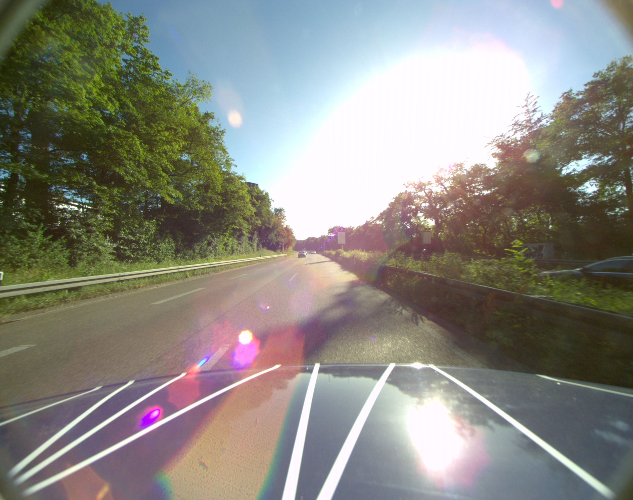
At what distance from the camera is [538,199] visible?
58.8 feet

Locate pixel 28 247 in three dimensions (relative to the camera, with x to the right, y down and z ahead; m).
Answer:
(-11.79, -0.22, 9.06)

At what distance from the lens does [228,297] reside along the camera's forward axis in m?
8.26

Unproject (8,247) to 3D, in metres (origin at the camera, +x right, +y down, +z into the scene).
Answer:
(-11.70, -0.20, 8.41)

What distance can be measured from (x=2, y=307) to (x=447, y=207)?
36839mm

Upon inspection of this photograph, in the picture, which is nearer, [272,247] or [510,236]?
[510,236]

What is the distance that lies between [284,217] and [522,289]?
60.5 m

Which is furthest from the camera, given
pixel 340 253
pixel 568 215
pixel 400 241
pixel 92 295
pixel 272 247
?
pixel 272 247

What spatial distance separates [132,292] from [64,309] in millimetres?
2632

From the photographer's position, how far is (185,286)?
38.4 ft

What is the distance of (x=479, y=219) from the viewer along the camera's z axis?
2431 cm

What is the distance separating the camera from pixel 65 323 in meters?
5.74

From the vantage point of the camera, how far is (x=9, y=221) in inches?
343

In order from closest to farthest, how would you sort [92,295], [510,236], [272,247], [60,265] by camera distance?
[92,295], [60,265], [510,236], [272,247]

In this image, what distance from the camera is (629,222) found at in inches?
568

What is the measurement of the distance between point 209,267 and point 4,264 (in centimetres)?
968

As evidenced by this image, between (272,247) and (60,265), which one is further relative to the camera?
(272,247)

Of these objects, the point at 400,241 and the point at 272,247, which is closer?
the point at 400,241

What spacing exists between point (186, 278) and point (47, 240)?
6.66 m

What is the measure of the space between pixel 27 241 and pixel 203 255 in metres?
12.7

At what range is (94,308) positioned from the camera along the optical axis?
7.32 m

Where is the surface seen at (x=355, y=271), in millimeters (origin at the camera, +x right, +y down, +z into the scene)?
(2729, 1359, 16207)

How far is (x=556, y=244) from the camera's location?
18.9 meters
